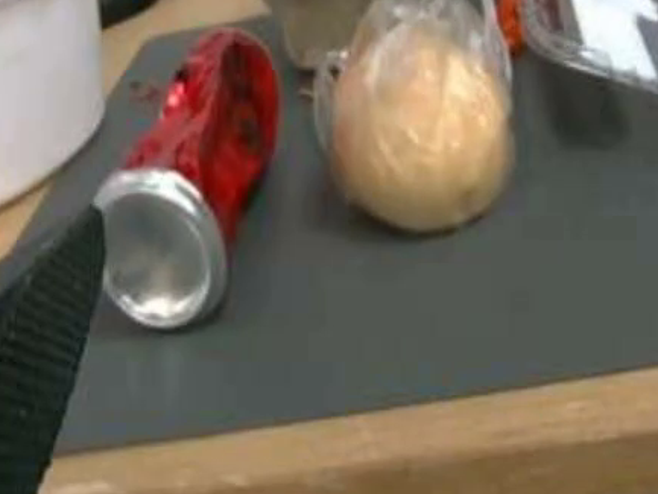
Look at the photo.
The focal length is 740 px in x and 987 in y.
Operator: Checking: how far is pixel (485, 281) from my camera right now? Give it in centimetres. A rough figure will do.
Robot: 29 cm.
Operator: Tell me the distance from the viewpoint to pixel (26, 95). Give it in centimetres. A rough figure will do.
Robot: 40 cm.
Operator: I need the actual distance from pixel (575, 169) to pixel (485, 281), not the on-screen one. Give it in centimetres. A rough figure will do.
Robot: 8 cm.
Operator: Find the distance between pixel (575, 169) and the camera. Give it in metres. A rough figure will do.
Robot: 0.34 m.
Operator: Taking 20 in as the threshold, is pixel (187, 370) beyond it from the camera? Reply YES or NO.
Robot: NO.
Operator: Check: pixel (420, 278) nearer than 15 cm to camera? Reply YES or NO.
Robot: NO.
